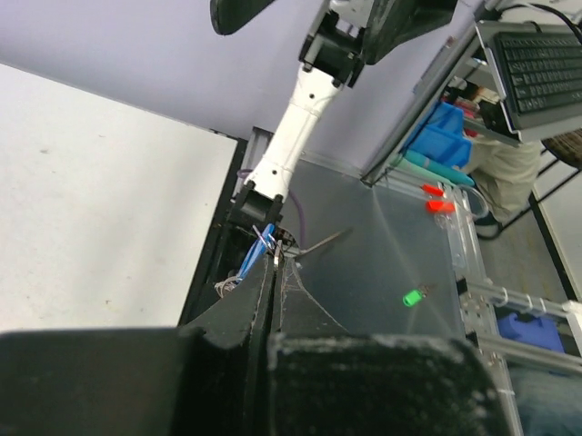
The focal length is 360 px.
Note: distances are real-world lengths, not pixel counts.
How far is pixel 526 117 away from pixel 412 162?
43.0 cm

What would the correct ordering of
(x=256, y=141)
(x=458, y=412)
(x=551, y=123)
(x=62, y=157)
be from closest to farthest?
1. (x=458, y=412)
2. (x=551, y=123)
3. (x=62, y=157)
4. (x=256, y=141)

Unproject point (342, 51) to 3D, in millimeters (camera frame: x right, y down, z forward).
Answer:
(70, -225, 468)

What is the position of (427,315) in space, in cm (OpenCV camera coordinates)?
(26.9, 18.2, 69.1)

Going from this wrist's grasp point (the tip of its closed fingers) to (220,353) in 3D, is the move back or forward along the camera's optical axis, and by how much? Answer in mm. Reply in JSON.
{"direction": "back", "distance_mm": 108}

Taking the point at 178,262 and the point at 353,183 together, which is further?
the point at 353,183

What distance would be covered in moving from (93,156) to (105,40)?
246 mm

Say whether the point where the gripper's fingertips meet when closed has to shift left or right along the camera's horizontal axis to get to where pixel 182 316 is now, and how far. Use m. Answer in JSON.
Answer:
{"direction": "left", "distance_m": 0.158}

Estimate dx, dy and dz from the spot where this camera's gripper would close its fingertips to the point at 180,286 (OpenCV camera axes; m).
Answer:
(-0.169, 0.086, 0.422)

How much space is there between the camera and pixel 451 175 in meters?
0.974

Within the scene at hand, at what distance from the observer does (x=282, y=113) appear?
30.87 inches

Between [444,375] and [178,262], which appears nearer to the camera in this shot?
[444,375]

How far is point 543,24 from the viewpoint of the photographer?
1.912 feet

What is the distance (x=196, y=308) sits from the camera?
1.836ft

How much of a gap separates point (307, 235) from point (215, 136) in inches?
11.85

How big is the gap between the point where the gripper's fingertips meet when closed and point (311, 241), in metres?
0.555

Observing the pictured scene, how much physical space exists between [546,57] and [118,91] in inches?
32.64

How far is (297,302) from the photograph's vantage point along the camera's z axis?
0.305ft

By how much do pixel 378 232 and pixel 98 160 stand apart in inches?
22.63

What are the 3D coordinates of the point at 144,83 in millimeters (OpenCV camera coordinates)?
(-313, -301, 767)

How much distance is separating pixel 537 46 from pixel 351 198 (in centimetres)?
42.0

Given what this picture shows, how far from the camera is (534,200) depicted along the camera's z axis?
225.0cm

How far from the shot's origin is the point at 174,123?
0.766 m

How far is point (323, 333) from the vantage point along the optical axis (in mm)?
72

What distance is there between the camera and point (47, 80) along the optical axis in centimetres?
72.5

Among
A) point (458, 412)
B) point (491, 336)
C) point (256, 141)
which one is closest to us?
point (458, 412)

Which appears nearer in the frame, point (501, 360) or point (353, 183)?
point (501, 360)
